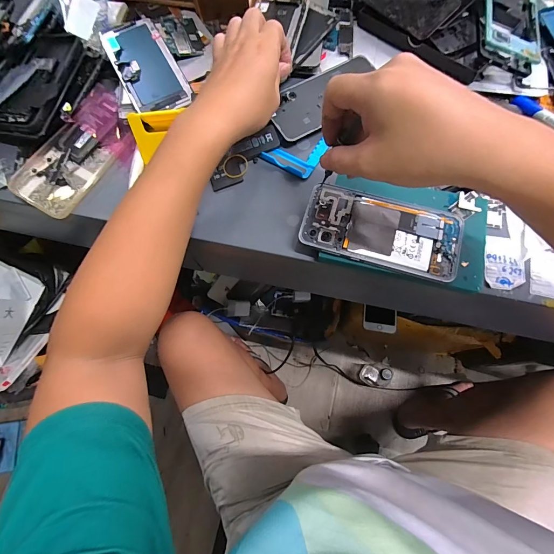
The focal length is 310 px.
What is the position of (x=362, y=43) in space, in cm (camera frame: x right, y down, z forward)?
(11.6, -31.7, 42.3)

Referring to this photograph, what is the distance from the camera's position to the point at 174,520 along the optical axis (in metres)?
0.876

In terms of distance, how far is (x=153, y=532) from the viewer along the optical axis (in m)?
0.205

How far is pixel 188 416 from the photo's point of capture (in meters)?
0.511

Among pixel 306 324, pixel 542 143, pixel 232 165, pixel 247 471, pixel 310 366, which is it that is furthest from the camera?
pixel 310 366

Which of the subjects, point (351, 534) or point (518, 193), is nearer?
point (518, 193)

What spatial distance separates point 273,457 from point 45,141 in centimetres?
53.9

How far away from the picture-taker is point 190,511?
35.63 inches

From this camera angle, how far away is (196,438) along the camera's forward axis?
0.503 meters

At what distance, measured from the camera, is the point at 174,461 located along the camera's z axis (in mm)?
928

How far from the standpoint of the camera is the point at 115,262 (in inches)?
10.12

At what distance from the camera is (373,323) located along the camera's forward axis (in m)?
0.708

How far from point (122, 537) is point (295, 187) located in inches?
13.48

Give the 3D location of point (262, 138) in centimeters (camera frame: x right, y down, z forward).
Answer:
(-1.8, -17.0, 38.2)

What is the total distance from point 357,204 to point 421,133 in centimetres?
13.5

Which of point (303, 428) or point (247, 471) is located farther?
point (303, 428)

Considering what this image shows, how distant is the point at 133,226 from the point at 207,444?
0.382m

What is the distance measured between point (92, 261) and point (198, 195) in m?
0.112

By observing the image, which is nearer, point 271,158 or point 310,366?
point 271,158

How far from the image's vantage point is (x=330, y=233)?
12.85 inches

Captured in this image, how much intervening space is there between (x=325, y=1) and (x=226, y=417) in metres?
0.622

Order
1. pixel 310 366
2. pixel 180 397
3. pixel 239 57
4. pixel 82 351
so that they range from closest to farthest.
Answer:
pixel 82 351
pixel 239 57
pixel 180 397
pixel 310 366

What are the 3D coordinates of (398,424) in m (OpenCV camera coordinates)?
(0.359, 0.437, 0.917)
